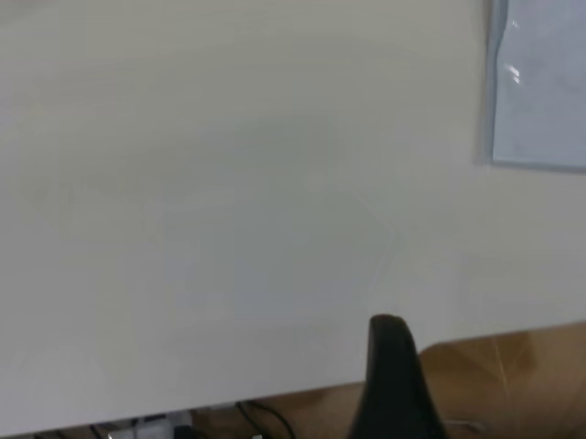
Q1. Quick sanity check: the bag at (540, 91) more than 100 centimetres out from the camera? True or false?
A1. false

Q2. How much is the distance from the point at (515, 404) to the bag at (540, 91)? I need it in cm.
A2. about 92.6 centimetres

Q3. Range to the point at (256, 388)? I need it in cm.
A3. about 52.0 centimetres

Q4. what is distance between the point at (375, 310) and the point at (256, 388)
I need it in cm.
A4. about 13.3 centimetres

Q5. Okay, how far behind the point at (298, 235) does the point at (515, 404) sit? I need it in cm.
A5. about 73.2 centimetres

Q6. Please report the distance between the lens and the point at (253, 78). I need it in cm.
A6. about 61.4 centimetres

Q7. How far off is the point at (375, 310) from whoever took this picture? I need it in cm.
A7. about 53.6 centimetres

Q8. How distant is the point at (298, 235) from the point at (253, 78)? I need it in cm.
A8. about 18.6 centimetres

